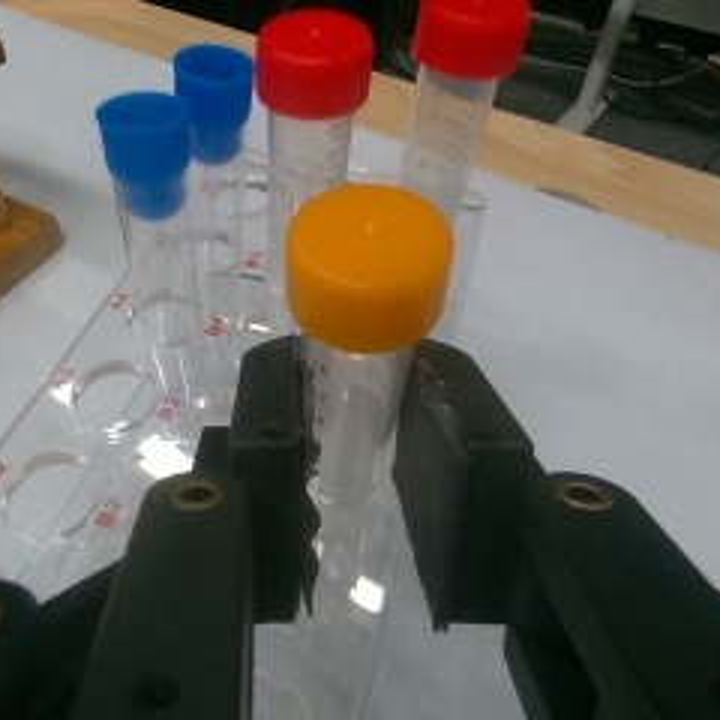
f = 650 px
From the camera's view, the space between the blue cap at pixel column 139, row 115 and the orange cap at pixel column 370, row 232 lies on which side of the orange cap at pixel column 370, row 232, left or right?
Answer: Left
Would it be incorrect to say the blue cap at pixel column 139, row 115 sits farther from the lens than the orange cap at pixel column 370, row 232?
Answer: No
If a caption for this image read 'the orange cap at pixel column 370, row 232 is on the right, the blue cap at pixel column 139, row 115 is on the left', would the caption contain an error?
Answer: No
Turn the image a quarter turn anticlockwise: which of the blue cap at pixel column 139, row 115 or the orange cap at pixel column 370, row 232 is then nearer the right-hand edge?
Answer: The orange cap
